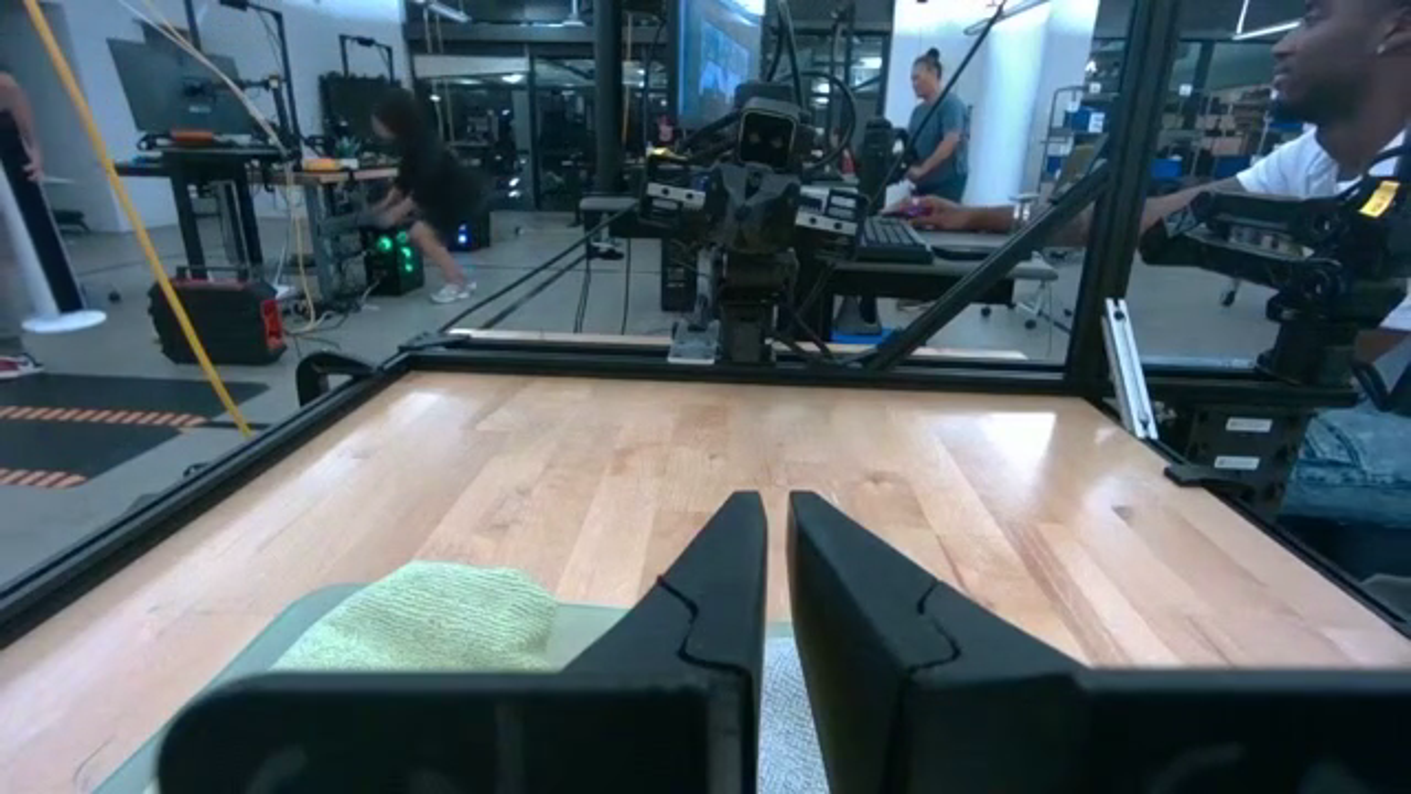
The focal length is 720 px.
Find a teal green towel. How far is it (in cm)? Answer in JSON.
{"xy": [448, 616], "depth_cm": 25.3}
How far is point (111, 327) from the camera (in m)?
4.120
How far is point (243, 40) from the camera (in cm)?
376.6
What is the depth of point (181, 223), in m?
3.686
